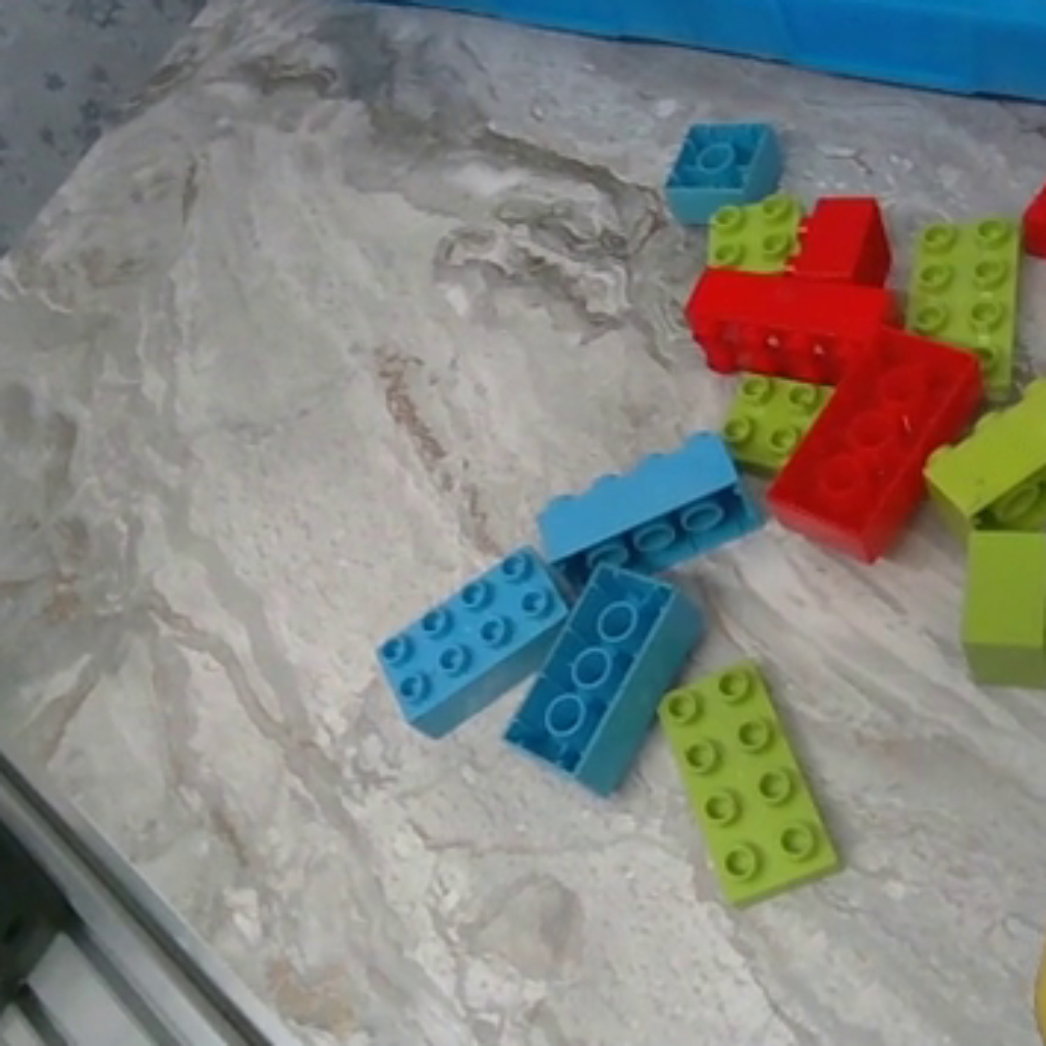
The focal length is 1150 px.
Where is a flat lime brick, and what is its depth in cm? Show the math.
Location: (749, 779)
Edges: (705, 676), (786, 892)
Size in the image = sqrt((786 - 705)^2 + (892 - 676)^2) = 231 px
Actual size ≈ 6.4 cm
Distance = focal length * actual size / size in the image = 1150 * 6.4 / 231 = 31.9 cm
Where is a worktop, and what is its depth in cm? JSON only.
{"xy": [254, 408], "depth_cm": 50.3}
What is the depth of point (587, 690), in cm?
34.4
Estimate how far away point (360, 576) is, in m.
0.43
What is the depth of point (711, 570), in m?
0.37
